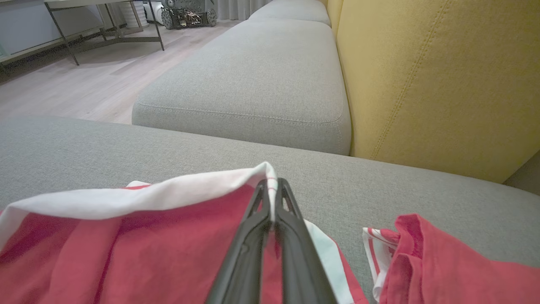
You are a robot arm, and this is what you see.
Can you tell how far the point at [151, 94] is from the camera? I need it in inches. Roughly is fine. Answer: about 20 inches
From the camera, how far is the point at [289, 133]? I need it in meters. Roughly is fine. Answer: about 0.46 meters
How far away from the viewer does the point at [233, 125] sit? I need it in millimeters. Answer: about 469 millimeters
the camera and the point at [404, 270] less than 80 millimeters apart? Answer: no
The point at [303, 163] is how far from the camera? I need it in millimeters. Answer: about 296 millimeters
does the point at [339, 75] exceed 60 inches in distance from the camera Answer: no
